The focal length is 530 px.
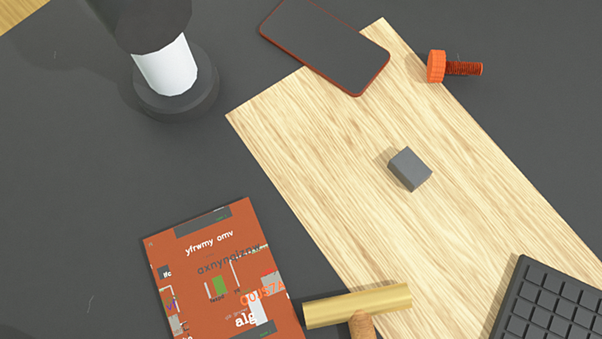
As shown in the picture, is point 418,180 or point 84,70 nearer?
point 418,180

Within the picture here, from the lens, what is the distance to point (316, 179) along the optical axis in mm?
611

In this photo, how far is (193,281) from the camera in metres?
0.565

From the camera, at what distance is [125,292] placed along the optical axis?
0.573 metres

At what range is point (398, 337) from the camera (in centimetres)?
55.1

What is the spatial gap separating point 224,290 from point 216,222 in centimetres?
7.6

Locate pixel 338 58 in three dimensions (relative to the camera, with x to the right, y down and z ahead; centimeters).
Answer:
(4.6, -13.7, 65.4)

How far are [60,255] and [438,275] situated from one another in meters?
0.415

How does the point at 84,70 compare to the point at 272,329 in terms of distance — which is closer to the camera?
the point at 272,329

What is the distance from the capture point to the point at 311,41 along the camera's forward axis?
2.177 feet

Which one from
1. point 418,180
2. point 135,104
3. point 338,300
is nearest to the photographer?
point 338,300

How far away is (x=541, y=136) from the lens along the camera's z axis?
24.49 inches

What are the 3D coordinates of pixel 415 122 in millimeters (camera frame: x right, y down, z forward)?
(136, -56, 632)

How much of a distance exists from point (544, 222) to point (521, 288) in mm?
86

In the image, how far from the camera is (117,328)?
561mm

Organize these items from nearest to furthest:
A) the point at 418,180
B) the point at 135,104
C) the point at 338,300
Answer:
the point at 338,300, the point at 418,180, the point at 135,104

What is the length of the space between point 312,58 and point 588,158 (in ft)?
1.130

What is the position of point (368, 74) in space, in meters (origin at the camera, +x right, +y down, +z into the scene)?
(0.082, -0.115, 0.645)

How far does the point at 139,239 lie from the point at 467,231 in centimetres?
36.4

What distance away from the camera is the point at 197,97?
24.06 inches

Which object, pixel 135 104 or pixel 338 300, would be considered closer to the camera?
pixel 338 300

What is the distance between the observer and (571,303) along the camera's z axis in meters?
0.544

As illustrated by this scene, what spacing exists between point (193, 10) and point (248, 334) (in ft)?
1.361
